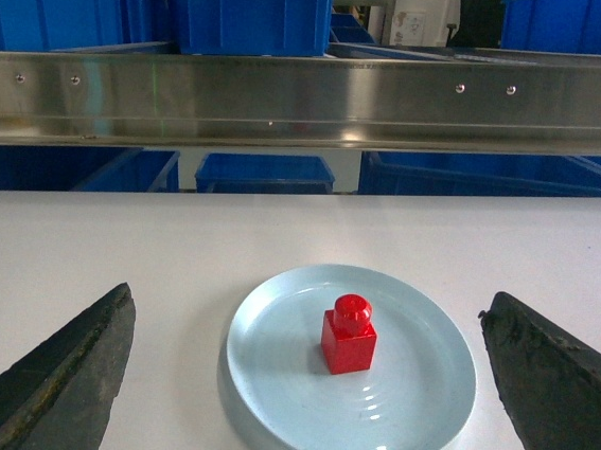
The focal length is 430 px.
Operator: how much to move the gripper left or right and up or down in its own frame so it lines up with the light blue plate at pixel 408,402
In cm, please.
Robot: right by 8.4 cm; down by 19.4 cm
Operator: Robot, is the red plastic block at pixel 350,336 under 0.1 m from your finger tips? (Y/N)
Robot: N
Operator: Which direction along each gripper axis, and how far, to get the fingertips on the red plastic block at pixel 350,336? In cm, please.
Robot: right by 4.5 cm; down by 16.0 cm; forward by 13.6 cm
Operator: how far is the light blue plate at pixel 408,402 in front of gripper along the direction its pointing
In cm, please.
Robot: 10.8 cm
